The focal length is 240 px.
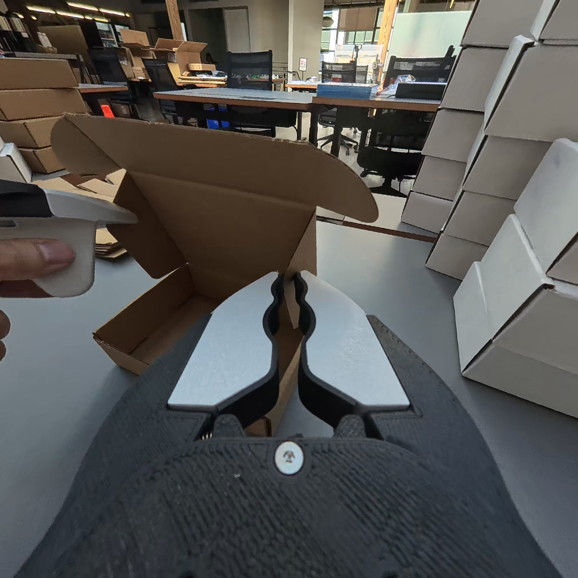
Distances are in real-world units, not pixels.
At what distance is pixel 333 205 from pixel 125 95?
589.6cm

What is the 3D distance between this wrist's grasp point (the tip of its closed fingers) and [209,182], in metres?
0.074

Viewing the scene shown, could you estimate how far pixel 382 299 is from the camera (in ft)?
0.919

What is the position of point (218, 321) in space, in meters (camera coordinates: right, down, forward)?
(-0.027, 0.012, 0.091)

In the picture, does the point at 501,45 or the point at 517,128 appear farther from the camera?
the point at 501,45

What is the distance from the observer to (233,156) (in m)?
0.121

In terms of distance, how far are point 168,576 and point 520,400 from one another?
263mm

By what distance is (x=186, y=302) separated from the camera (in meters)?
0.260

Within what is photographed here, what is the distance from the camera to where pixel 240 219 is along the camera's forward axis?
0.530 feet

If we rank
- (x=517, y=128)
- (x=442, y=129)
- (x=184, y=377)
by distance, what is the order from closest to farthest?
(x=184, y=377) < (x=517, y=128) < (x=442, y=129)

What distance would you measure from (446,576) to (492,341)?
0.175 m

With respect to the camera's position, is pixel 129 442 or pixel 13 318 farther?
pixel 13 318

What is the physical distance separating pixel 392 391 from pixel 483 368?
181mm

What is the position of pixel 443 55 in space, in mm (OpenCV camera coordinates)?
(3177, -4804, 4984)

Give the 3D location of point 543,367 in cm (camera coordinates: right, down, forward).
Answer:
(17.8, 5.5, 16.9)

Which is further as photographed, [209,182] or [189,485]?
[209,182]

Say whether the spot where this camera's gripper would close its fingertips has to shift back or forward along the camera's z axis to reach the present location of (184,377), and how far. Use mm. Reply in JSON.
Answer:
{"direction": "back", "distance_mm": 74}

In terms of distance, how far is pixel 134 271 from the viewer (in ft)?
1.010

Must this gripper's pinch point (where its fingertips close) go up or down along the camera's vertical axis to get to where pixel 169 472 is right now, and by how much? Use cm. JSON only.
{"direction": "down", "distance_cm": 4.4}

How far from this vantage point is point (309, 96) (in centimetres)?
173.1

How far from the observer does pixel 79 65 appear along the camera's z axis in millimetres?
4352

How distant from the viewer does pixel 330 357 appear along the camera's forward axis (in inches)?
3.03

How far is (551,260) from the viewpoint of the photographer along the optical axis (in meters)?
0.135

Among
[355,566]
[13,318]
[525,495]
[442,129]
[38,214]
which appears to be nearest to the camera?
[355,566]

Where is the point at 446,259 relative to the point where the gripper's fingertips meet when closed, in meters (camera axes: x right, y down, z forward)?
(0.198, -0.030, 0.160)

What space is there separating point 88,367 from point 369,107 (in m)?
1.618

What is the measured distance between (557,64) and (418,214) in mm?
245
